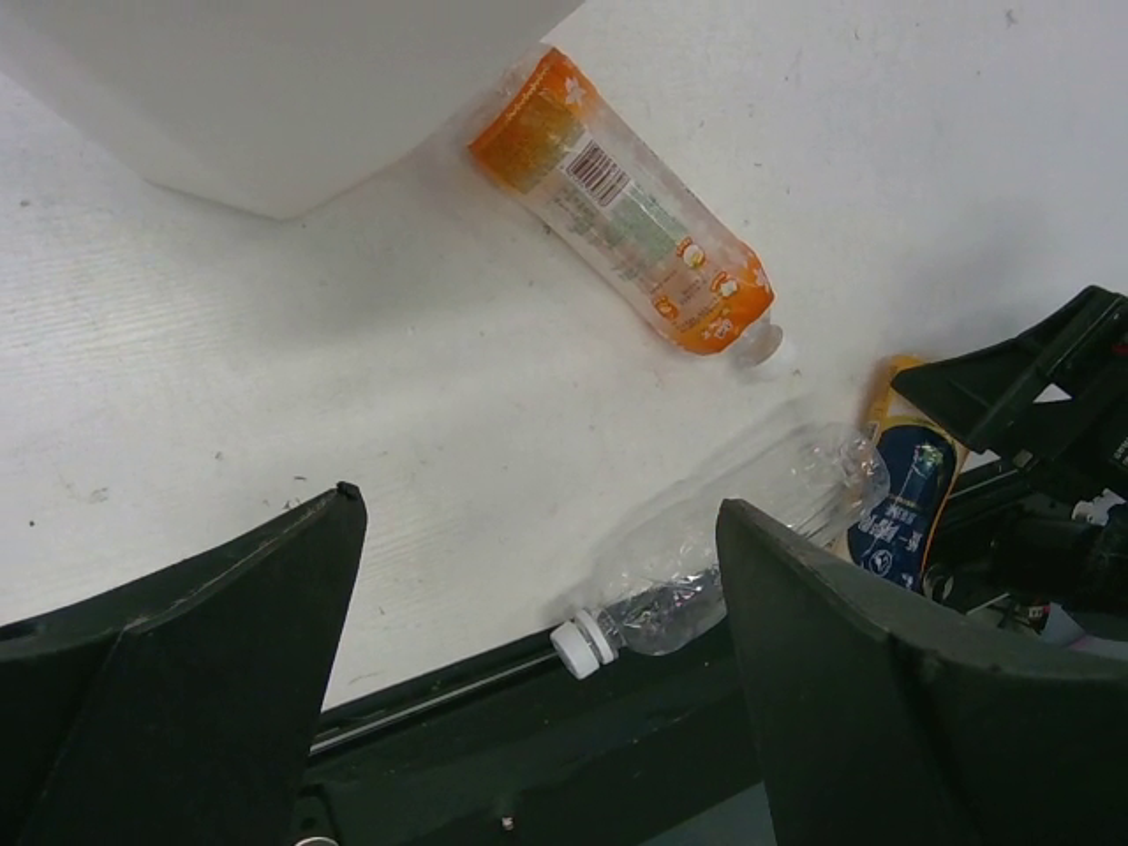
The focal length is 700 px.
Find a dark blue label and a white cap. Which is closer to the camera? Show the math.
Dark blue label: pixel (887, 545), depth ≈ 42.5 cm
White cap: pixel (582, 644), depth ≈ 36.5 cm
Comparison: 36.5 < 42.5
Closer: white cap
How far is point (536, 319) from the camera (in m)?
0.38
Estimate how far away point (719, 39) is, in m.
0.41
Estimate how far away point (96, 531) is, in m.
0.31
